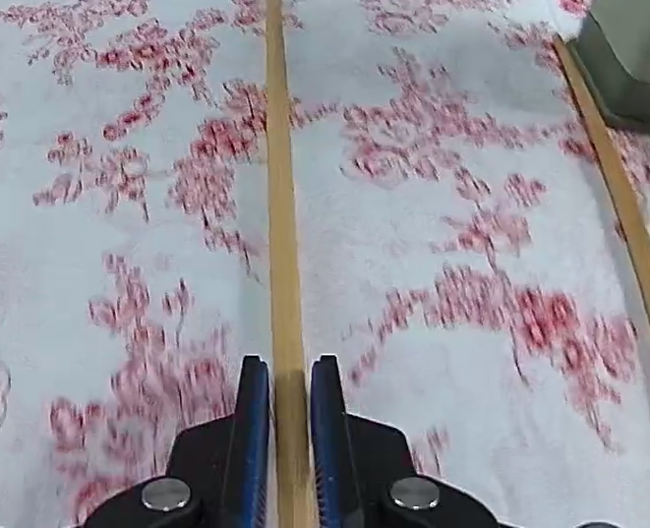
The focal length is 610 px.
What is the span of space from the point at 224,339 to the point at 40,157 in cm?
8.2

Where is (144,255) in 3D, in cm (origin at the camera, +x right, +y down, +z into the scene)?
(-4.6, -0.2, 15.1)

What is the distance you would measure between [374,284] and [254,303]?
0.102 feet

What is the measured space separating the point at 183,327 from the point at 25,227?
5.5cm

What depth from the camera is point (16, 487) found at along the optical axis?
0.11 meters

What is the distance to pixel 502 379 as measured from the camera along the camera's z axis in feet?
0.47

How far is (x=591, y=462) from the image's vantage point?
0.13 metres

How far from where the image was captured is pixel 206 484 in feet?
0.27

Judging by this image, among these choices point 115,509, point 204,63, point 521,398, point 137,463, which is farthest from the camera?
point 204,63

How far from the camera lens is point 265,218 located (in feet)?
0.53

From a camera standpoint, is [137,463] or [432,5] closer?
[137,463]

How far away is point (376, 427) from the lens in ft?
0.32

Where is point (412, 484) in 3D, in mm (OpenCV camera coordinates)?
(12, 31, 81)

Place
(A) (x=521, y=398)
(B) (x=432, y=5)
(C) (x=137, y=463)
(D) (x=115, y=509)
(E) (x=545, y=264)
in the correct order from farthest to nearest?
(B) (x=432, y=5), (E) (x=545, y=264), (A) (x=521, y=398), (C) (x=137, y=463), (D) (x=115, y=509)

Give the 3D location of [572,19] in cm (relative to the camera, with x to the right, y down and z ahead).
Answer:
(12.0, -11.5, 25.7)

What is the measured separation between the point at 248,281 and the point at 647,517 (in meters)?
0.12

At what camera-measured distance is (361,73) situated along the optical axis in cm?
20.6

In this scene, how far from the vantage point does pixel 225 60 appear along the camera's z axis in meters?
0.20

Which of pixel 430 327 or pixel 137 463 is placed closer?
pixel 137 463

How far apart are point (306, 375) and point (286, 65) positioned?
0.12 meters

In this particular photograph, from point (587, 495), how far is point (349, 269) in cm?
8.3

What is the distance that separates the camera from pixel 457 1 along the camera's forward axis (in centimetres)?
24.5
